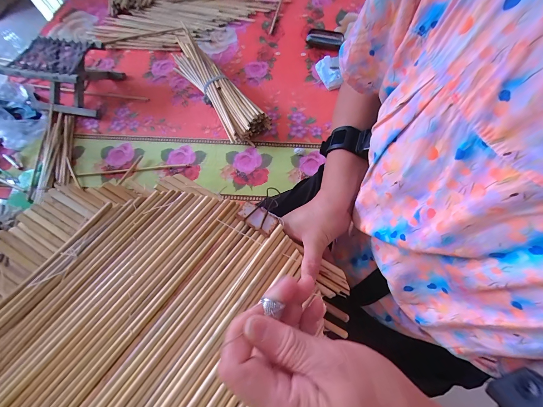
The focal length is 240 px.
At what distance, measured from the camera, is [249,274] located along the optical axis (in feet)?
0.923

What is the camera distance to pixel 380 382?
0.441 feet

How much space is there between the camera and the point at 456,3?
6.75 inches

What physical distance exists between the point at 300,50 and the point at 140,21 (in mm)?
695

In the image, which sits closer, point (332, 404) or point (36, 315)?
point (332, 404)

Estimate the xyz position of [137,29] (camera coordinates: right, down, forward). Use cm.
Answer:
(-56.2, -73.0, 102.8)

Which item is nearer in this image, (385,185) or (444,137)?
(444,137)

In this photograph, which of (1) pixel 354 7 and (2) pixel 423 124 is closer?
(2) pixel 423 124

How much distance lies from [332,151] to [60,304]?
0.362 metres

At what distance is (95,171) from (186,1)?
2.718ft

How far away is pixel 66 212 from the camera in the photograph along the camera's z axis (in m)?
0.302

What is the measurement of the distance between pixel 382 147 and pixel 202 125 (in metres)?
0.781

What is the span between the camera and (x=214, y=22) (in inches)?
41.92

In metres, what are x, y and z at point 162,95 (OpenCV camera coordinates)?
(-0.418, -0.415, 0.938)

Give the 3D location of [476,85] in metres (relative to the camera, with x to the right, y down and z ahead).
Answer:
(0.136, -0.078, 0.162)

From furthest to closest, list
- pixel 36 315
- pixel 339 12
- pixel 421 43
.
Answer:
1. pixel 339 12
2. pixel 36 315
3. pixel 421 43

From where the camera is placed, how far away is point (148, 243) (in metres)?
0.291

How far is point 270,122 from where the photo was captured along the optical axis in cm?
84.8

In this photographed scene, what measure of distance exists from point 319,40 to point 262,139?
506 millimetres

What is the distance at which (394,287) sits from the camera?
271mm

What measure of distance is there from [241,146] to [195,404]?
74.6 cm

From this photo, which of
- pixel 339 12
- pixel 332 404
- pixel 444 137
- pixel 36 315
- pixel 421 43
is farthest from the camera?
pixel 339 12

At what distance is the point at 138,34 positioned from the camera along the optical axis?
3.355 ft
